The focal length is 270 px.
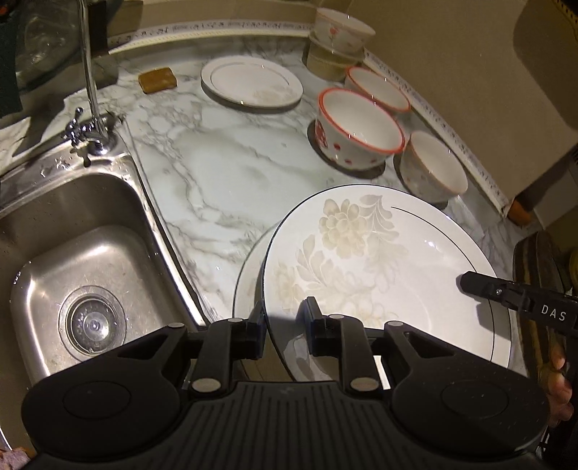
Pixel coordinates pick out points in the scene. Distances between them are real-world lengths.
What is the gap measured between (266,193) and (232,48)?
1.008 feet

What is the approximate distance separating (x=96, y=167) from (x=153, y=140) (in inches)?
3.15

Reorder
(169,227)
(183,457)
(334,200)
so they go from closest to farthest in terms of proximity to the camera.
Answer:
1. (183,457)
2. (334,200)
3. (169,227)

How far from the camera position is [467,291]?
188 mm

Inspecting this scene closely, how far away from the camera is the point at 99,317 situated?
0.30 meters

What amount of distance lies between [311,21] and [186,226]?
47.6 cm

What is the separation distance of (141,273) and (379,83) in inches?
19.57

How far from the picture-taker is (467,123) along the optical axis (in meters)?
0.35

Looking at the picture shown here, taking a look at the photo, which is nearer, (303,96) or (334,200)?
(334,200)

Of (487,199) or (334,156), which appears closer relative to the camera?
(334,156)

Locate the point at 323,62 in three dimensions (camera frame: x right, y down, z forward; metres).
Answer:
(0.069, -0.328, 0.419)

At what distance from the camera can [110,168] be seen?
26.2cm

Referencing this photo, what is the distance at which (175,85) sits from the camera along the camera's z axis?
0.32 meters

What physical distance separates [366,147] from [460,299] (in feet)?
0.59

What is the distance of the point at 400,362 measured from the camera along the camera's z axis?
2.82 inches

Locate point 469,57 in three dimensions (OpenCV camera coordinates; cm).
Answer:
(29.7, -29.6, 28.5)

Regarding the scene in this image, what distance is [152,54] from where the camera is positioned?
0.987ft

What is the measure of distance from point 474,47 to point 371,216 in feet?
1.23

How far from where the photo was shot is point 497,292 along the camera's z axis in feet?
0.56

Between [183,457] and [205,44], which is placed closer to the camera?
[183,457]

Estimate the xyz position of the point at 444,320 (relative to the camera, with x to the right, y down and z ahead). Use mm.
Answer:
(129, 65, 187)

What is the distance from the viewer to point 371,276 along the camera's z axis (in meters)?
0.20

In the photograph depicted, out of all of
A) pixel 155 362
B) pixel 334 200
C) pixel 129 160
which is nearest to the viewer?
pixel 155 362
